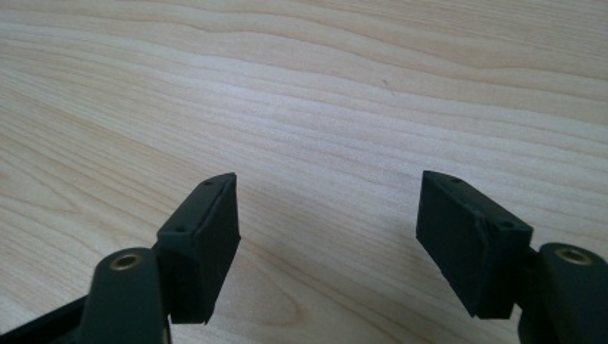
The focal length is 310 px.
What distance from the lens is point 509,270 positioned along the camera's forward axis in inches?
2.60

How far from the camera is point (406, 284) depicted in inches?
4.29

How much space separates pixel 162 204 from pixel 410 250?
0.100 m

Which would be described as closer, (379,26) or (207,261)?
(207,261)

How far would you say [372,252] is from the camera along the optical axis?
0.374ft

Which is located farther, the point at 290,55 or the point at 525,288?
the point at 290,55

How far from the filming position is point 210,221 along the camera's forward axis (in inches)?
2.82

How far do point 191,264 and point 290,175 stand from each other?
0.069m

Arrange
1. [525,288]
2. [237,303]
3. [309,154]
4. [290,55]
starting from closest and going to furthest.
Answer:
[525,288]
[237,303]
[309,154]
[290,55]

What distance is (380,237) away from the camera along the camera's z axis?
116 mm

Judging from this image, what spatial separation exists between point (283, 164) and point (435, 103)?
0.233 ft

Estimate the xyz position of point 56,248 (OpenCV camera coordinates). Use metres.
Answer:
(-0.101, 0.032, 0.127)

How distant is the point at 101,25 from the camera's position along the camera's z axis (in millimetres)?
177

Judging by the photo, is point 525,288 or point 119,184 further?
point 119,184

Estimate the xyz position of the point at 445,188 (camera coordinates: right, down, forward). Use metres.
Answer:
(0.037, 0.004, 0.081)

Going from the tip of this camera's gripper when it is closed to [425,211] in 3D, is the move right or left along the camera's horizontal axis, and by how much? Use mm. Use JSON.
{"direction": "right", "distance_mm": 26}

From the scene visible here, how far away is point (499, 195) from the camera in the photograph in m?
0.118

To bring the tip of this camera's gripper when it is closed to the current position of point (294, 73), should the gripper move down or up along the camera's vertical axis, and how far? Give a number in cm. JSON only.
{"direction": "up", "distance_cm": 5.3}

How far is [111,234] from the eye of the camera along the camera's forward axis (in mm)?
127

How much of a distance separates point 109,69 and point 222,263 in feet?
0.453

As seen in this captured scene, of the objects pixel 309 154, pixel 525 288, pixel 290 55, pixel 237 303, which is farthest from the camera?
pixel 290 55

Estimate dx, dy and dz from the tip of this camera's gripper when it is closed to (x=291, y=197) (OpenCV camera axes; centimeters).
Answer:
(-1.4, 0.4, 1.3)

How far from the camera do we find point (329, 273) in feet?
0.370

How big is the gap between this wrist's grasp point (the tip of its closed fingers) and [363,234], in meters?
0.022

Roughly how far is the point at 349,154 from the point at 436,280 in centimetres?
5.7

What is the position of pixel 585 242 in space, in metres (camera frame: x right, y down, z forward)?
(0.099, 0.025, 0.108)

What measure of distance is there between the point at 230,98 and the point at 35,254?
0.341ft
